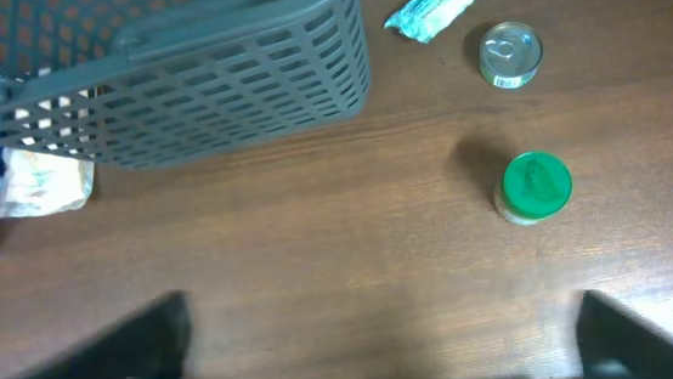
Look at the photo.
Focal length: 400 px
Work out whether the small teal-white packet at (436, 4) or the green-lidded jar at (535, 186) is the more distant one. It's the small teal-white packet.
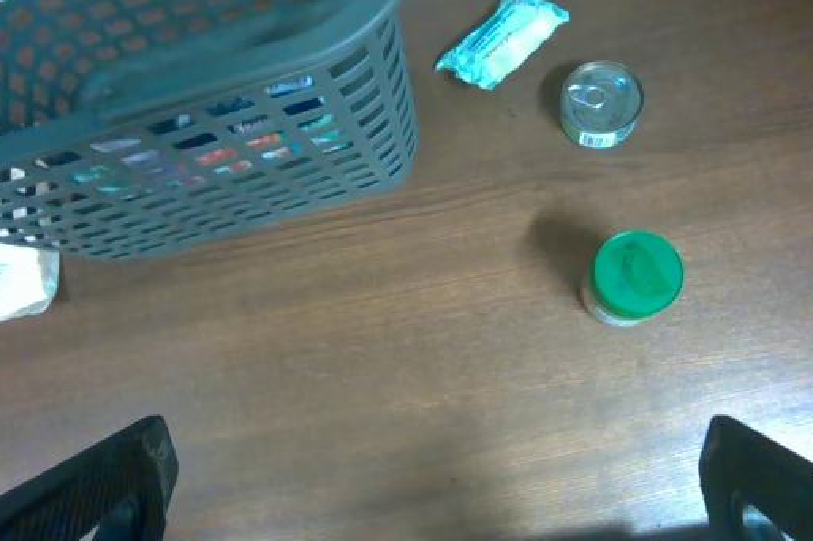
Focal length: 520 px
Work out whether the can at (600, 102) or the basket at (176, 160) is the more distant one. It's the can.
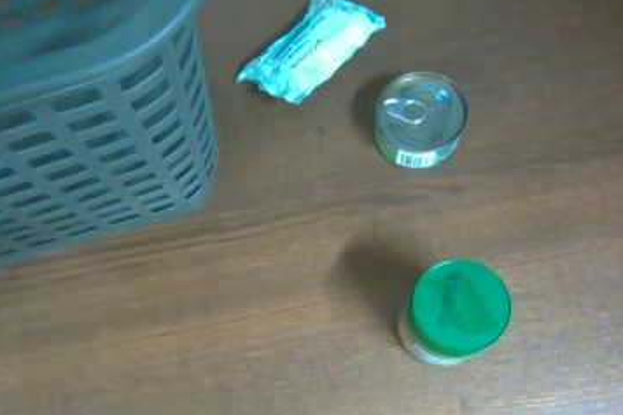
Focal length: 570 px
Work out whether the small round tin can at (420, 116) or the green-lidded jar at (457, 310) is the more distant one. It's the small round tin can.
